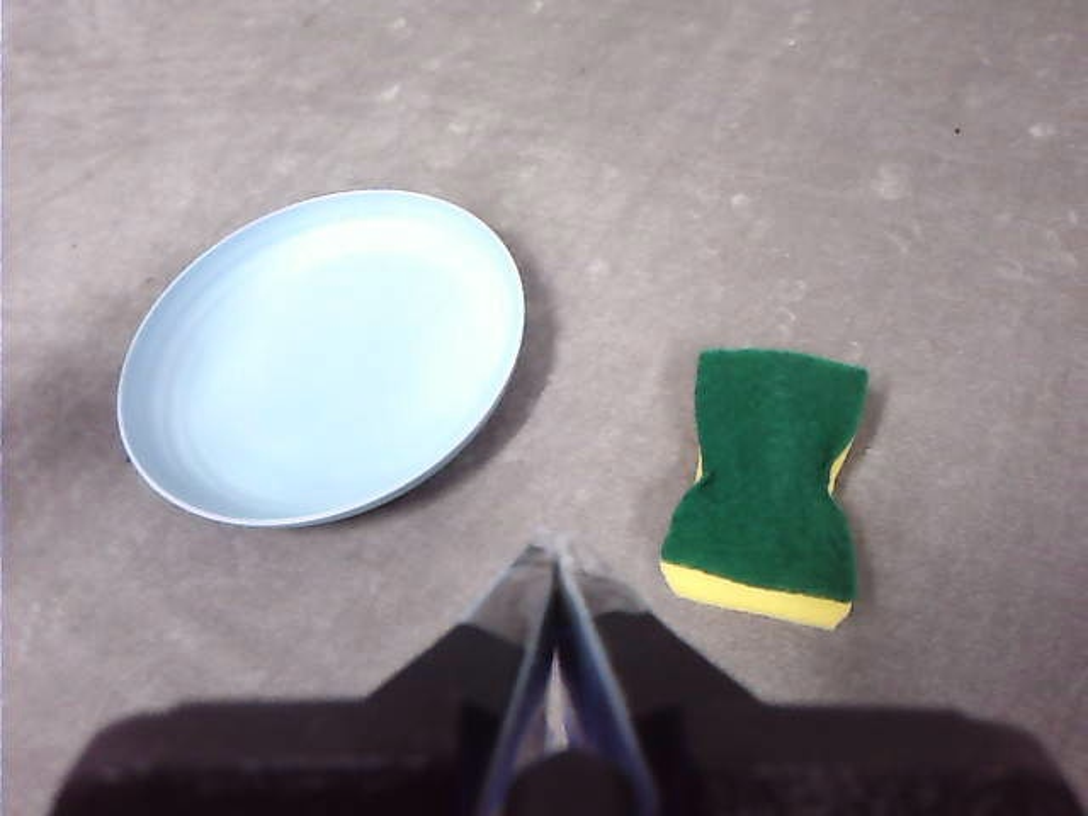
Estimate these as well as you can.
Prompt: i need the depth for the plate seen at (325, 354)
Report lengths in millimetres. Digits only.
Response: 389

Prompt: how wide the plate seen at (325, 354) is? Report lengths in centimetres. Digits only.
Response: 19.7

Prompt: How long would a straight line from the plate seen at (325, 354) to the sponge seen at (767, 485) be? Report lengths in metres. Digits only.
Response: 0.228

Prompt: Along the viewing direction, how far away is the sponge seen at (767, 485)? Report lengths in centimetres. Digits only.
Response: 28.4

